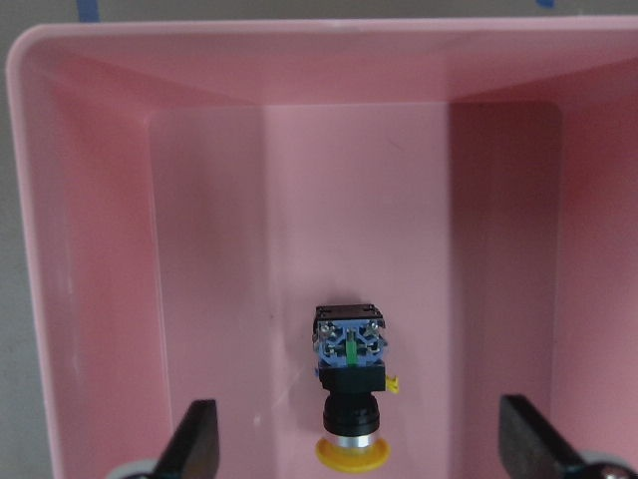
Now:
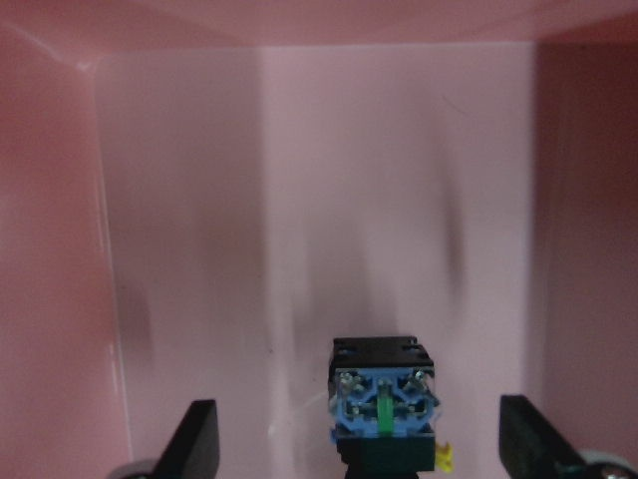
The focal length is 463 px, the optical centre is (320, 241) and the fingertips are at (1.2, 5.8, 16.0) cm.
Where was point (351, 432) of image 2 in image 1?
[328, 364]
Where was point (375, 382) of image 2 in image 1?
[344, 330]
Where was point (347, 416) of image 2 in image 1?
[326, 354]
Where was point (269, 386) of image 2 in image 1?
[271, 341]
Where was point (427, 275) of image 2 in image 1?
[380, 262]
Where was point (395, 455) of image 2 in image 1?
[358, 380]
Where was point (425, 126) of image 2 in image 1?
[376, 159]
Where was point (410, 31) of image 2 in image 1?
[364, 97]
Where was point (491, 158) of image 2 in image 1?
[421, 180]
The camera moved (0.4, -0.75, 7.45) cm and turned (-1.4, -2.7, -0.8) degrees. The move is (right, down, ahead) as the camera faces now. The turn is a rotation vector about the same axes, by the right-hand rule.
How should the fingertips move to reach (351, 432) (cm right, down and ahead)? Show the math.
In image 1: (328, 364)
Lens distortion: small
With the camera's turn undone = (328, 364) rotated by (1.4, 2.7, 0.8) degrees = (348, 352)
Shift in y = 352 - 432 = -80 px
Pixels from centre = 352 - 241 = 111 px
Depth = (focal length * move down - pixels from centre * move ahead) / shift = (463 * (-0.75) - 111 * 7.45) / (-80) = (-347.25 - 826.95) / (-80) = -1174.2 / (-80) = 14.7 cm
Right of the camera = (x - centre x) * depth / focal length = (351 - 320) * 14.7 / 463 = 1.0 cm
Down from the camera = (y - centre y) * depth / focal length = (432 - 241) * 14.7 / 463 = 6.1 cm
From the fingertips = (right, down, depth) - fingertips = (1.0, 6.1, 14.7) - (1.2, 5.8, 16.0) = (-0.2, 0.3, -1.3) cm
If I closed now, would that point be between the fingertips? yes
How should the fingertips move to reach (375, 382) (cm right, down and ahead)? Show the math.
In image 1: (344, 330)
Lens distortion: small
With the camera's turn undone = (344, 330) rotated by (1.4, 2.7, 0.8) degrees = (365, 319)
Shift in y = 319 - 382 = -63 px
Pixels from centre = 319 - 241 = 78 px
Depth = (focal length * move down - pixels from centre * move ahead) / shift = (463 * (-0.75) - 78 * 7.45) / (-63) = (-347.25 - 581.1) / (-63) = -928.35 / (-63) = 14.7 cm
Right of the camera = (x - centre x) * depth / focal length = (375 - 320) * 14.7 / 463 = 1.7 cm
Down from the camera = (y - centre y) * depth / focal length = (382 - 241) * 14.7 / 463 = 4.5 cm
From the fingertips = (right, down, depth) - fingertips = (1.7, 4.5, 14.7) - (1.2, 5.8, 16.0) = (0.5, -1.3, -1.3) cm
If I closed now, would that point be between the fingertips? maybe
